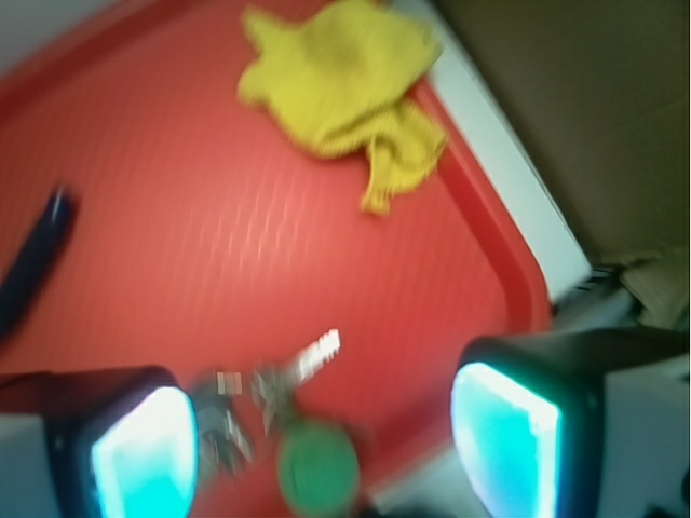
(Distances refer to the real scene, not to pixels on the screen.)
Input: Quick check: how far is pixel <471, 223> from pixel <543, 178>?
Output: distance from pixel <471, 223> to pixel <543, 178> is roughly 6.2cm
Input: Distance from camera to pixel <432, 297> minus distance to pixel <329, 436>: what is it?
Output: Measured from the camera, pixel <432, 297> sits behind pixel <329, 436> by 3.6cm.
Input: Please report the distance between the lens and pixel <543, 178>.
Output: Relative to the camera, pixel <543, 178> sits at a depth of 21.9cm.
